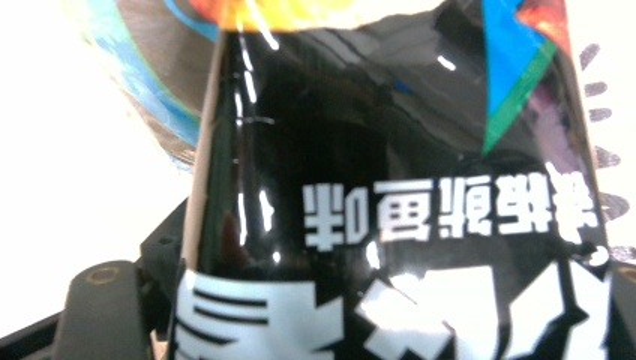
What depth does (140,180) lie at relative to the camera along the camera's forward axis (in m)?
0.12

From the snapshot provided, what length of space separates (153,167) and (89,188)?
2.3 cm

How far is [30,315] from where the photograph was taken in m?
0.11

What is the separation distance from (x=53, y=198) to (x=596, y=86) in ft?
0.65

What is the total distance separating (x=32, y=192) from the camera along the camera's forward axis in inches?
4.45

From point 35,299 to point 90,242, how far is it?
24mm

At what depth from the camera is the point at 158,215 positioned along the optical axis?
0.405 feet

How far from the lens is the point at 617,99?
0.11 metres

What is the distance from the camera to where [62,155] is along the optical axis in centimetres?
11.5

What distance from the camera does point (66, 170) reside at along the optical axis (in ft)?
0.38

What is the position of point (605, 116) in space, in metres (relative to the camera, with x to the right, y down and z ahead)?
(0.104, -0.023, 0.117)

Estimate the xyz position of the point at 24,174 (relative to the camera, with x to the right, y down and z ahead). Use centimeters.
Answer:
(-10.1, -0.2, 11.2)

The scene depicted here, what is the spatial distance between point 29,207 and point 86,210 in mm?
17

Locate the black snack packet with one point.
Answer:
(390, 186)

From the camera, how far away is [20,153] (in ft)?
0.37
